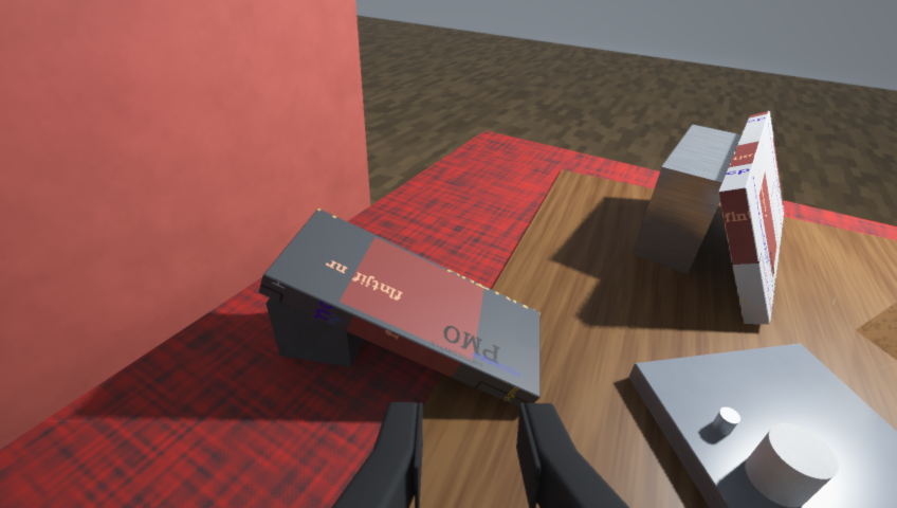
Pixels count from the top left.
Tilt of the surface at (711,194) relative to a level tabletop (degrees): 90
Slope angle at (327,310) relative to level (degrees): 90
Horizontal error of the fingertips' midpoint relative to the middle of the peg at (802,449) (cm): 13.2
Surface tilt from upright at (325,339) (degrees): 0
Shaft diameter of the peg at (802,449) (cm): 2.3
